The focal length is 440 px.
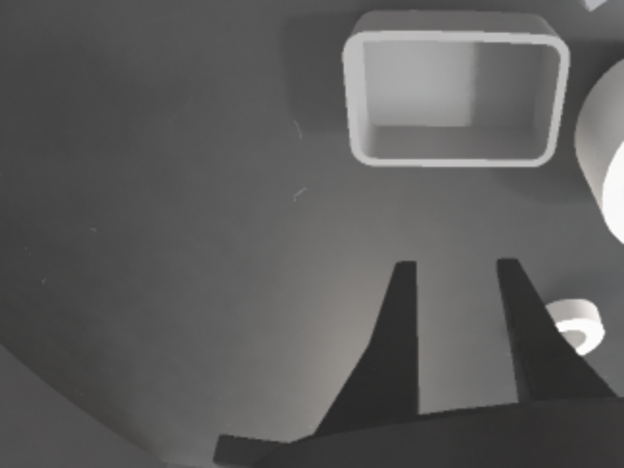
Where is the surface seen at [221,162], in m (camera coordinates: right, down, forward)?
(-0.054, -0.041, 0.257)

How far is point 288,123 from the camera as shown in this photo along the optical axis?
9.03 inches

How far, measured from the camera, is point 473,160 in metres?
0.18

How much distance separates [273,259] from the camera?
30.6 centimetres

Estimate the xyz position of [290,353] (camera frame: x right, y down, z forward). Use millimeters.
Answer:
(-22, 107, 391)

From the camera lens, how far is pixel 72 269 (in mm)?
388

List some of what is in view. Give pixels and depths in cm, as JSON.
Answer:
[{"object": "tray", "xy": [454, 89], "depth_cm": 19.2}]

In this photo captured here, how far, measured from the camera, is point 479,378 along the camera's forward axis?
371mm

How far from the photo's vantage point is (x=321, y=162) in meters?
0.24

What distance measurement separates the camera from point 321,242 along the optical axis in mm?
285

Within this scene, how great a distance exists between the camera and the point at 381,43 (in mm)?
185
